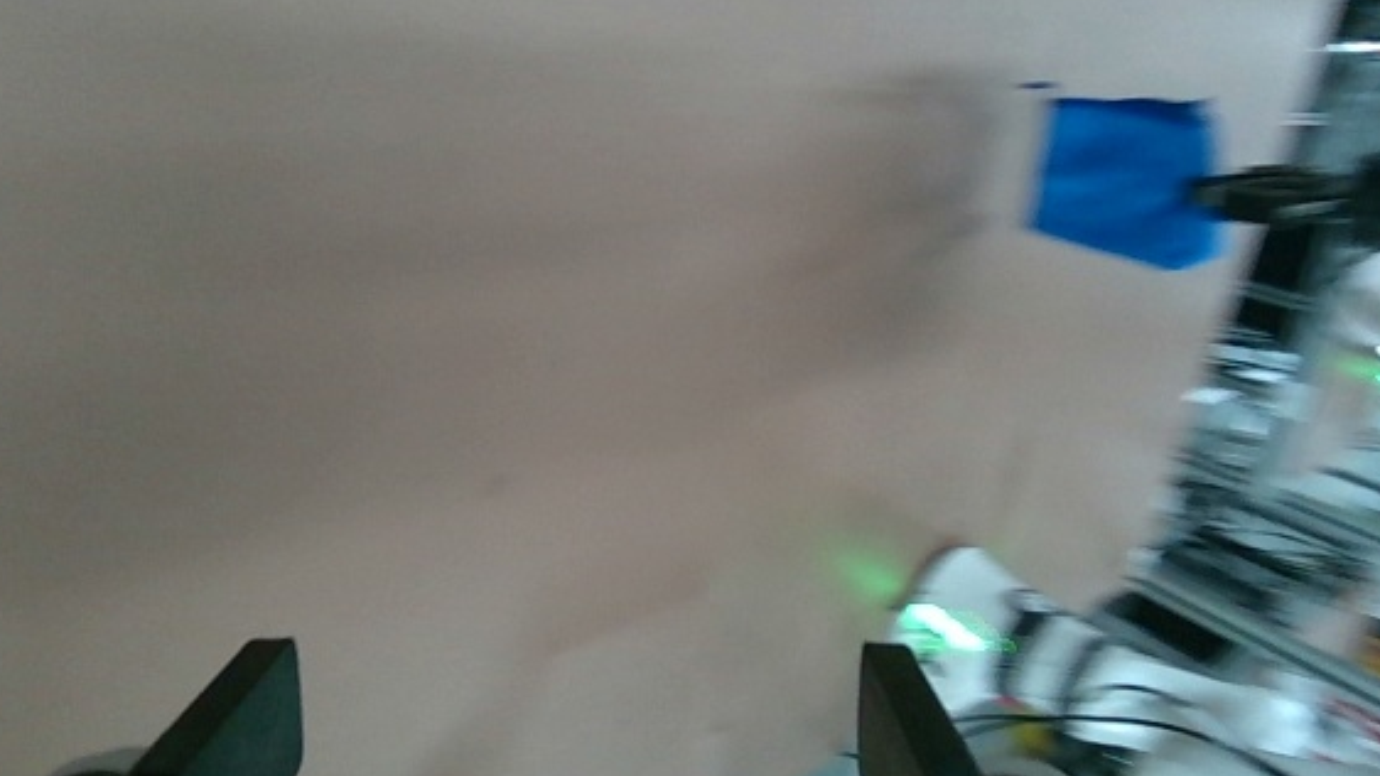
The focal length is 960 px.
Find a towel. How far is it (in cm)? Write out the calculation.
Location: (1120, 175)
Opposite edges: (1035, 184), (1197, 184)
Span in pixels = 1197 − 1035 = 162 px
True span ≈ 12.7 cm
Distance = focal length × true span ÷ span in pixels = 960 × 12.7 ÷ 162 = 75.3 cm
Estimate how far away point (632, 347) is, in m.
0.728
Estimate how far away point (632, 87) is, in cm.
65.0
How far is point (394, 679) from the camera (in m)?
0.687
